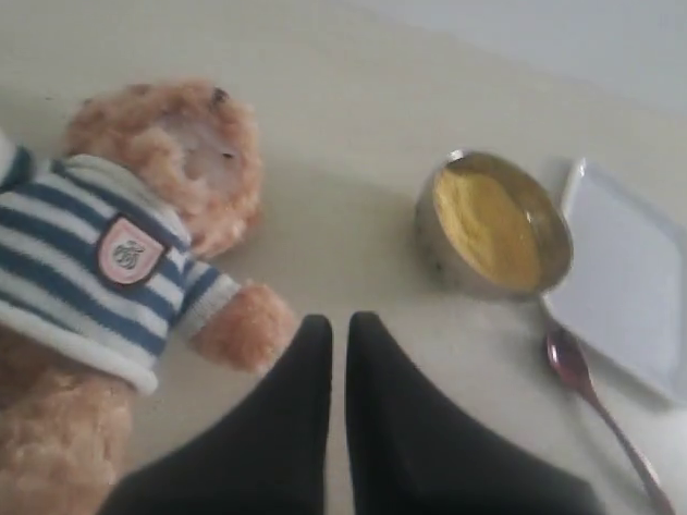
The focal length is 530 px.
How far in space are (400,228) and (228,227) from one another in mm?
184

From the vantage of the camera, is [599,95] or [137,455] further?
[599,95]

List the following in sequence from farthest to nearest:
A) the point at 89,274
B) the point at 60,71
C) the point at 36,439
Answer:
the point at 60,71 > the point at 89,274 > the point at 36,439

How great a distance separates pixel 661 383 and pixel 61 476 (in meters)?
0.484

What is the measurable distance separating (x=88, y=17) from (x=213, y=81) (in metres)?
0.107

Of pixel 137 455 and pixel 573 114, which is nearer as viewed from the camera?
pixel 137 455

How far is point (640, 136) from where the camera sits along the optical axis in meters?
0.700

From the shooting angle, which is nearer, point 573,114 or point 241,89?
point 241,89

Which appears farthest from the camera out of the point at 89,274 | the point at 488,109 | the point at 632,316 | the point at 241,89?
the point at 488,109

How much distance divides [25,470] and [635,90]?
76.9 cm

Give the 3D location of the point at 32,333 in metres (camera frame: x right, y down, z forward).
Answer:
(-0.129, 0.031, 0.225)

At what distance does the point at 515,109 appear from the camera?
2.019 ft

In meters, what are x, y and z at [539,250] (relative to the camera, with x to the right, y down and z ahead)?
(0.160, -0.006, 0.439)

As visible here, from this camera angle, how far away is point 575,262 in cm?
52.8

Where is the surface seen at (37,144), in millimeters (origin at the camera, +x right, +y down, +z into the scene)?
(-206, -76, 360)

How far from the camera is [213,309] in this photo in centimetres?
28.6

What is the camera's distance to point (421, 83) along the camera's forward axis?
568 mm

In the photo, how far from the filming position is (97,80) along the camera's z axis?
0.404m

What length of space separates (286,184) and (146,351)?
0.669ft

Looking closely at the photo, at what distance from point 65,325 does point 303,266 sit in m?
0.190

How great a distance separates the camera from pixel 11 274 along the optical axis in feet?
0.750

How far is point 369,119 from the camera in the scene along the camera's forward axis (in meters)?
0.506

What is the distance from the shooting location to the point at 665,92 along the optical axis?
27.82 inches
